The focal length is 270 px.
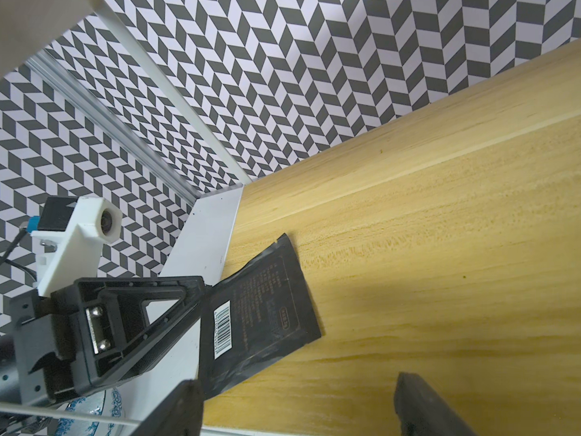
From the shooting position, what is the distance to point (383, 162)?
0.733 feet

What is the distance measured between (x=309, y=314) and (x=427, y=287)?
6.8 cm

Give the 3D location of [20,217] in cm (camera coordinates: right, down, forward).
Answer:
(-48.4, 0.0, 45.8)

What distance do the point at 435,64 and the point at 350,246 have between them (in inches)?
12.02

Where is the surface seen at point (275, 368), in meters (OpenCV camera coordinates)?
(-0.010, 0.085, 0.160)

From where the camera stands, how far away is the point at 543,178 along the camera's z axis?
0.505 ft

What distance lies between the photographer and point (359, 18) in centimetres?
34.4

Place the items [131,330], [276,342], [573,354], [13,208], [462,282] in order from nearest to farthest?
1. [573,354]
2. [462,282]
3. [276,342]
4. [131,330]
5. [13,208]

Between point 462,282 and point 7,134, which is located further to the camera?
point 7,134

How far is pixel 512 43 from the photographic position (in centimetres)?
33.8

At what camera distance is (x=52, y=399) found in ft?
0.51

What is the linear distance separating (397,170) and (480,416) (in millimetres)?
147

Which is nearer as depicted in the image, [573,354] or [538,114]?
[573,354]

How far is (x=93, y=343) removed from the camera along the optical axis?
0.563 ft

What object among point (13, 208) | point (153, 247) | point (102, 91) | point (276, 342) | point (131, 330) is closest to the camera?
point (276, 342)

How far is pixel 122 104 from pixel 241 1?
0.34 metres

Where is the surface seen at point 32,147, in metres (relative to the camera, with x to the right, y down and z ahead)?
(-0.481, -0.121, 0.482)

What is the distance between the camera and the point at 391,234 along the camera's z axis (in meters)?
0.18

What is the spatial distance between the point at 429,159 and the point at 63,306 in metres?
0.27

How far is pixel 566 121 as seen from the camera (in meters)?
0.17

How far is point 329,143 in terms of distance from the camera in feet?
1.65

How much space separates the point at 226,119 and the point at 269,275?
0.39 metres

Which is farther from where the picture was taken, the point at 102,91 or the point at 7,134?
the point at 102,91
